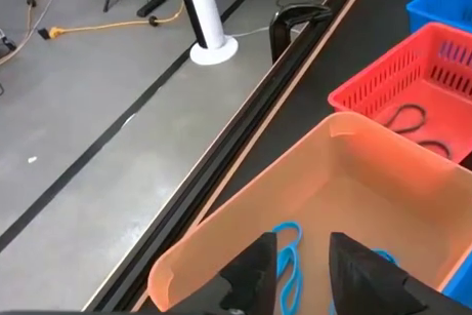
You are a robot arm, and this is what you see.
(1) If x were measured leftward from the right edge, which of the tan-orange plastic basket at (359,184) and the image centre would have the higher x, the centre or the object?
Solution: The centre.
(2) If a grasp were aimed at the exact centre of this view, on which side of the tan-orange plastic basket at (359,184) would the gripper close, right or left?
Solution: Left.
